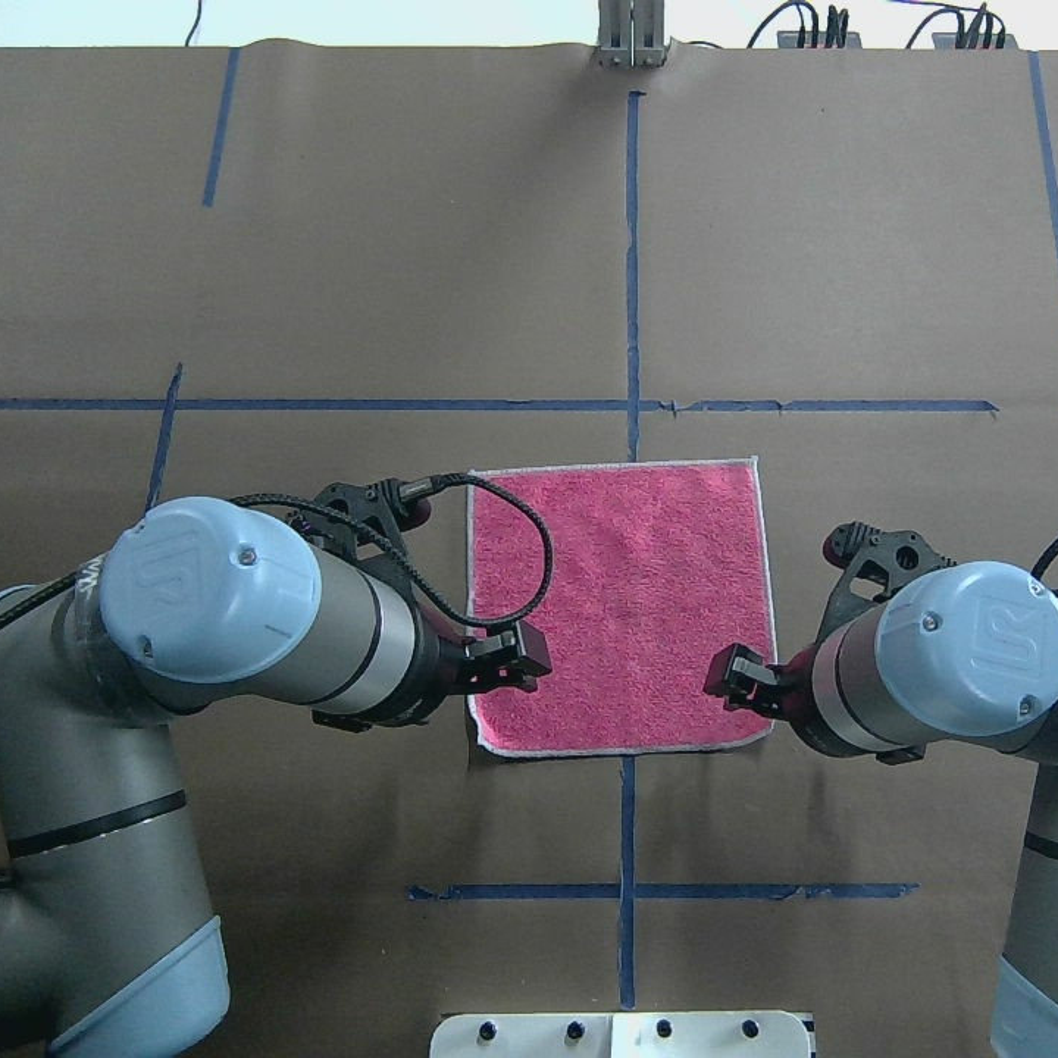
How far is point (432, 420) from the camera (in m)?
0.896
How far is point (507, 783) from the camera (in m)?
0.786
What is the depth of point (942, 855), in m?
0.767
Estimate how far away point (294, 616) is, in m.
0.439
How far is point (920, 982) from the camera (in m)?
0.736
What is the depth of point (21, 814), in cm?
44.5
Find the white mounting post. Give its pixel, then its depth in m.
(620, 1033), 0.690 m
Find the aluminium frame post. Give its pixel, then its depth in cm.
(631, 34), 99.1 cm
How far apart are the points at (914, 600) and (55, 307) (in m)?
0.839
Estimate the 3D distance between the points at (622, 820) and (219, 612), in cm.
43.8
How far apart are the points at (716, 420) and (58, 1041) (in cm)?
63.4
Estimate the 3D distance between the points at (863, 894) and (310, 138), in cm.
84.0
